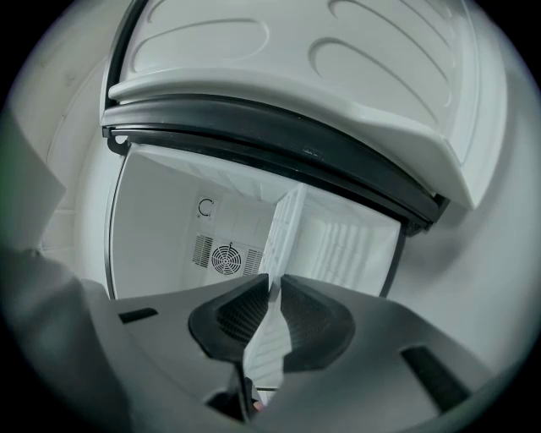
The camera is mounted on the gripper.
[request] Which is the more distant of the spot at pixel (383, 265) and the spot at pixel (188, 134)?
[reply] spot at pixel (383, 265)
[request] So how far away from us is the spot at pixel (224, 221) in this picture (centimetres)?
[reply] 33.0
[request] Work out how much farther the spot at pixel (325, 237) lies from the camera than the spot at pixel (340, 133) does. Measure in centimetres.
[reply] 21.6
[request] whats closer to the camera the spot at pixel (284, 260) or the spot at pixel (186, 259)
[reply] spot at pixel (284, 260)
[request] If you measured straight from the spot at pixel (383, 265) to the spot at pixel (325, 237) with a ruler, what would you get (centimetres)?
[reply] 14.4
